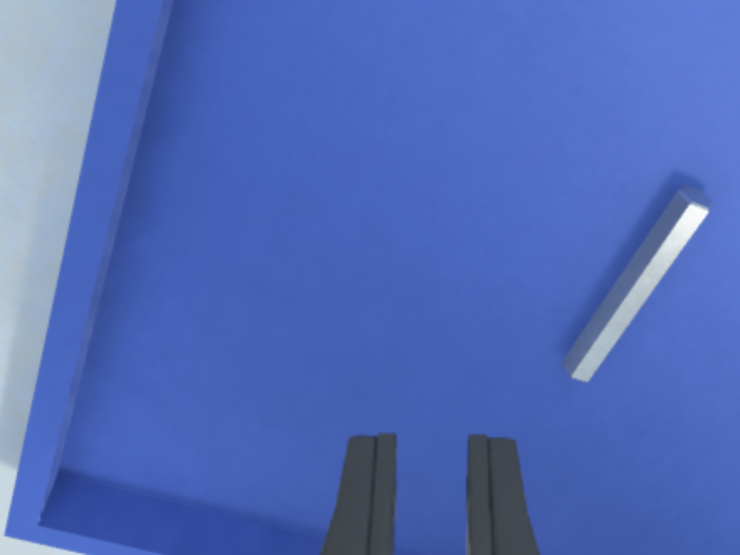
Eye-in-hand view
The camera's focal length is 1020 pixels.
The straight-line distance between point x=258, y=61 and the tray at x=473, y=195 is 2in.
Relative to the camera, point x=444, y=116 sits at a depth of 8in.
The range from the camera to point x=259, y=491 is 10in.
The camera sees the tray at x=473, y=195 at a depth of 8in.
